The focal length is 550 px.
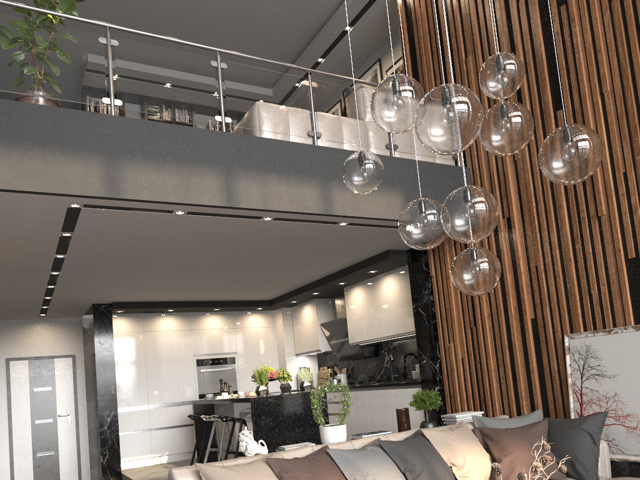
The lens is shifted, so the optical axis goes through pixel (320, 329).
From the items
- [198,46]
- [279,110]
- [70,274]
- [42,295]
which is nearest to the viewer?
[198,46]

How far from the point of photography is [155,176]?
3.93 m

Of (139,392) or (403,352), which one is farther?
(139,392)

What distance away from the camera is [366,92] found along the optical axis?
5084mm

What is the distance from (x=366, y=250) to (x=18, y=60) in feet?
11.8

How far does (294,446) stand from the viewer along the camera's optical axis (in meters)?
4.09

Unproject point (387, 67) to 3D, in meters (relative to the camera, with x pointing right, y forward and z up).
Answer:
(0.92, 7.44, 3.56)

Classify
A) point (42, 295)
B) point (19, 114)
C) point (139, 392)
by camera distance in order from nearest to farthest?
1. point (19, 114)
2. point (42, 295)
3. point (139, 392)

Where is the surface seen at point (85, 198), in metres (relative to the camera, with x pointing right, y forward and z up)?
(-1.60, 3.73, 0.89)

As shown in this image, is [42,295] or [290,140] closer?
[290,140]

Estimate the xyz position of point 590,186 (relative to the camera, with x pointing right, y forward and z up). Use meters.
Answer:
(2.17, 4.38, 1.14)

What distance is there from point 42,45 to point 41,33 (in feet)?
0.29

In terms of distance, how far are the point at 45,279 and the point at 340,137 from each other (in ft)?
11.8

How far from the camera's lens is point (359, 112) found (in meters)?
5.01

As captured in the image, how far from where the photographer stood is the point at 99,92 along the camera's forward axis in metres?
3.89

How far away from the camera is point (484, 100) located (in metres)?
5.30

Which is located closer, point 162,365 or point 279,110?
point 279,110

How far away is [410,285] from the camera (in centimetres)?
621

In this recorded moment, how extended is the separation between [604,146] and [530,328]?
5.26ft

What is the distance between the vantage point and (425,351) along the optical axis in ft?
19.7

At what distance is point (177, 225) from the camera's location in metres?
4.53

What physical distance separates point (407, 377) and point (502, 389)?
2.13 meters

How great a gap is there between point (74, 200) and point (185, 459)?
18.2 ft
